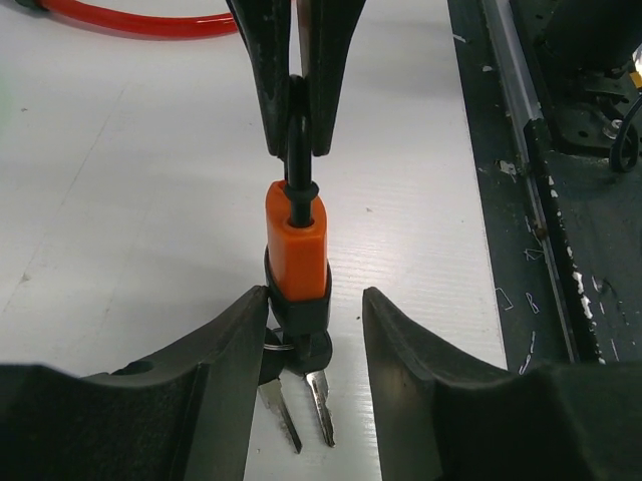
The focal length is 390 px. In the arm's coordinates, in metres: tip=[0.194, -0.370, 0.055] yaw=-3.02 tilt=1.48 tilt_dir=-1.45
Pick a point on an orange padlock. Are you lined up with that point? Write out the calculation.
Orange padlock: at (299, 245)
Spot straight below the gripper: (313, 294)
Error right in the picture ≈ -0.006 m
Error up in the picture ≈ 0.000 m
Picture right, in the arm's axes = (cos(yaw), sin(yaw)) = (cos(-3.02), sin(-3.02)) = (-0.993, -0.121)
Picture up, in the arm's axes = (-sin(yaw), cos(yaw)) = (0.121, -0.993)
Move = error right × picture right + error up × picture up = -0.006 × (-0.993, -0.121) + 0.000 × (0.121, -0.993) = (0.006, 0.001) m
Target = tip + move = (0.194, -0.370) + (0.006, 0.001) = (0.200, -0.369) m
Length of the move = √(0.006² + 0.001²) = 0.006 m
Lined up (within 0.02 m)? 0.006 < 0.02, so yes
